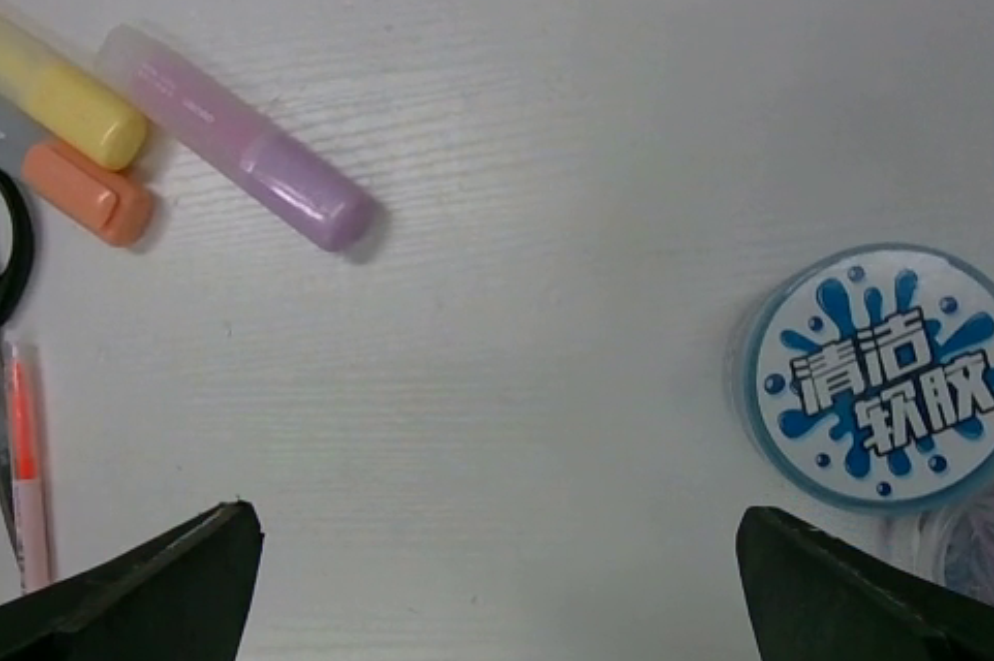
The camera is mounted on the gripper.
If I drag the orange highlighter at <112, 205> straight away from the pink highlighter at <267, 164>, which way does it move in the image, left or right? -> left
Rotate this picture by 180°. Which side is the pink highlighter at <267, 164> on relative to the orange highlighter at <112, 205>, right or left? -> left
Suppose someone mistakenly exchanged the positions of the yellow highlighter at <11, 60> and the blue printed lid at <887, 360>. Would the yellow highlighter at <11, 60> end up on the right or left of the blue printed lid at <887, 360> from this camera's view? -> right
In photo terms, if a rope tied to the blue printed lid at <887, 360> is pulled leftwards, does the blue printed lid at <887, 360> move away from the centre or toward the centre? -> toward the centre
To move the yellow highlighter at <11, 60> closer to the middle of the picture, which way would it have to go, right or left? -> right
